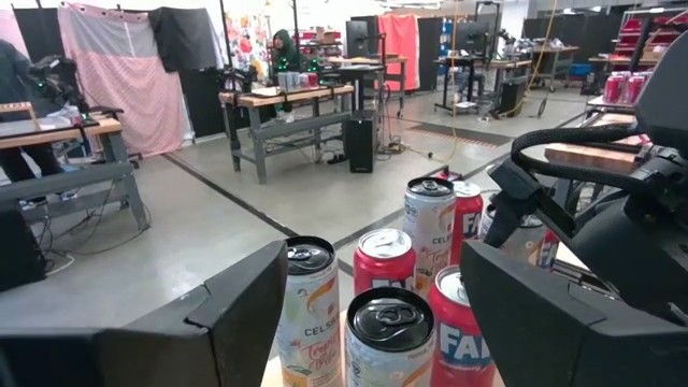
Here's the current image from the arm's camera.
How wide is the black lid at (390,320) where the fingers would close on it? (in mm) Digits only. 53
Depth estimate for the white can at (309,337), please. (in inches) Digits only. 10.9
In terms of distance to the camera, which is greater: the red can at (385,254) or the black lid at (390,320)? red can
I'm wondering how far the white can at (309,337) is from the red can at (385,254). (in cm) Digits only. 10.5
